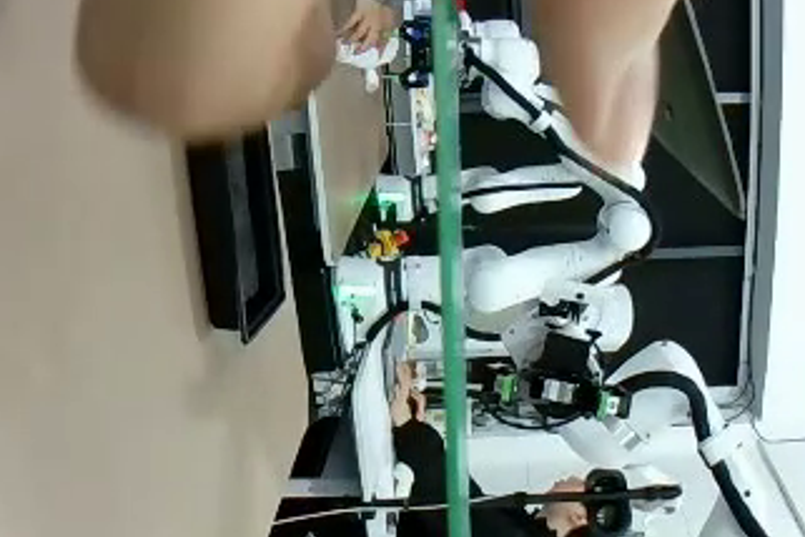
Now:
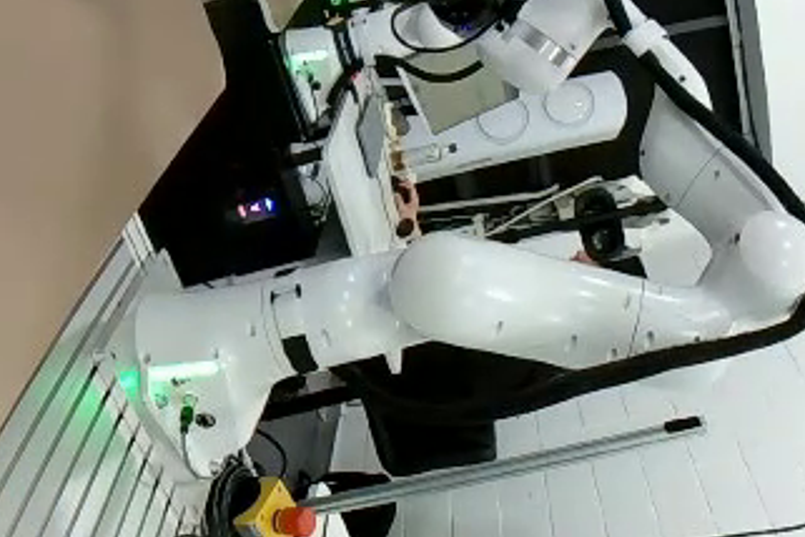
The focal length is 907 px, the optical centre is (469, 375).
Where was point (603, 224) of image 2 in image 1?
[610, 502]
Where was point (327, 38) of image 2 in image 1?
[377, 275]
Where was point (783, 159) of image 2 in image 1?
[774, 395]
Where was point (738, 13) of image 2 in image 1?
[756, 247]
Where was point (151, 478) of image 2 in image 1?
out of view
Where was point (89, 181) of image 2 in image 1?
out of view
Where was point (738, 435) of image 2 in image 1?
out of view
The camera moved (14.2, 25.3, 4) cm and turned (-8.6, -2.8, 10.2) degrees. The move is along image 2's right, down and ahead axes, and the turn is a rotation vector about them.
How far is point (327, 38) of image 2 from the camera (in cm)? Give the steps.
In image 1: (377, 275)
Lens distortion: too large to triangulate
Depth by eye: about 190.0 cm
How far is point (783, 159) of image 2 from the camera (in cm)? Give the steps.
In image 1: (774, 395)
Lens distortion: too large to triangulate
Depth by eye: about 470.8 cm
